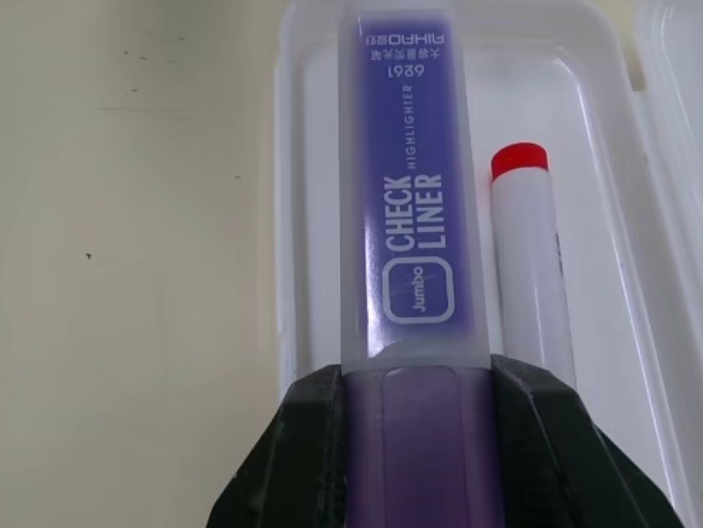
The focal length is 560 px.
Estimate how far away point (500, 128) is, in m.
0.15
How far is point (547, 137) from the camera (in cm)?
15.5
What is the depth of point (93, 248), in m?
0.13
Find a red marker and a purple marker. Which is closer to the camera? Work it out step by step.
Red marker: pixel (534, 278), depth ≈ 12.9 cm
Purple marker: pixel (419, 246), depth ≈ 9.3 cm
Depths: 9.3 < 12.9
Closer: purple marker
